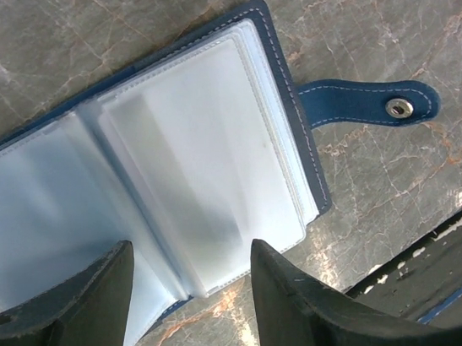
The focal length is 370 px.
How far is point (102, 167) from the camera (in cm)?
13.4
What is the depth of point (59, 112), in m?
0.129
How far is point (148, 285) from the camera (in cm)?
15.6
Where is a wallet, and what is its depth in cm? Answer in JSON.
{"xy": [167, 164], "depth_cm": 13.7}
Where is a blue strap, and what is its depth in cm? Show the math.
Location: (337, 100)
Edge pixels: (368, 83), (369, 123)
Size in pixels = sqrt((369 - 368)^2 + (123 - 83)^2) = 40 px
Actual size ≈ 1.6 cm
Distance = focal length * actual size / size in pixels = 370 * 1.6 / 40 = 14.8 cm
